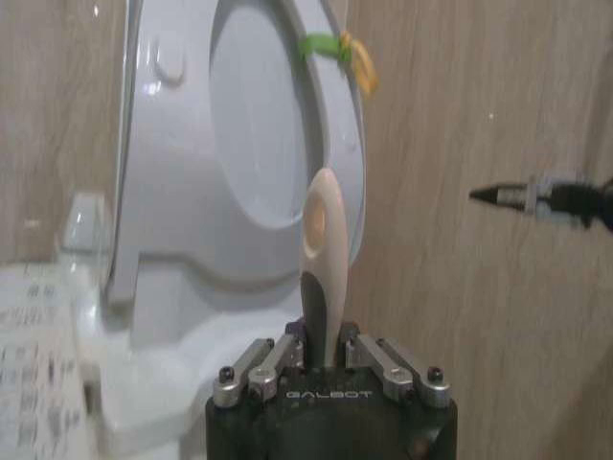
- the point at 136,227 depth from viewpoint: 33 cm
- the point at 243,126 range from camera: 47 cm
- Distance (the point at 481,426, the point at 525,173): 42 cm
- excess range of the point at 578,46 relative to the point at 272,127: 9 cm
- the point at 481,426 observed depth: 68 cm
